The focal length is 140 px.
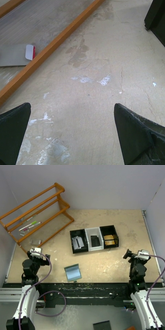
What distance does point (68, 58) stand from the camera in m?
0.278

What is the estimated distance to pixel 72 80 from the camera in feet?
0.838

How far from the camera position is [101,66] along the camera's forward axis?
0.269m

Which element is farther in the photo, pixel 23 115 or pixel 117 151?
pixel 117 151

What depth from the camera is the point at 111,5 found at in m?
0.354

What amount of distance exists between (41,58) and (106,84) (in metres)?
0.123

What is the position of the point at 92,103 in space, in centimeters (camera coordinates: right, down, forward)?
(1.6, 3.4, 23.6)

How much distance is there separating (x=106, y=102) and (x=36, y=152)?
0.132 metres

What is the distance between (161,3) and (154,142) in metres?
0.271

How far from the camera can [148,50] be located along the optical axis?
28.6 centimetres

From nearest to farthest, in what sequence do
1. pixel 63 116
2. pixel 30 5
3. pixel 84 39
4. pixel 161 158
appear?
pixel 161 158 → pixel 63 116 → pixel 84 39 → pixel 30 5

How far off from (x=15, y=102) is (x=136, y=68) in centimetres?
22.6

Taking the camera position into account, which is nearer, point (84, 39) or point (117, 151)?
point (117, 151)

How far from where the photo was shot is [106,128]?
216 millimetres

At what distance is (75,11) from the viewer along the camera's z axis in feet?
1.130

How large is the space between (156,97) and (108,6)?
9.98 inches

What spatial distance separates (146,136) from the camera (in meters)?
0.079

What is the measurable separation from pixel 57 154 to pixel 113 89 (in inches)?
5.34

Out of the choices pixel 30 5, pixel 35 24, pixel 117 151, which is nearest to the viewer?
pixel 117 151

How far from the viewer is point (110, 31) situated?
1.024 feet

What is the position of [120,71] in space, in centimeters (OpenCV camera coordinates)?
(7.0, -2.1, 26.4)

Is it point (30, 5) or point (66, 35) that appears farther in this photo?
point (30, 5)

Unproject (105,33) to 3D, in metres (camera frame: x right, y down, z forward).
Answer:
(0.051, -0.108, 0.309)
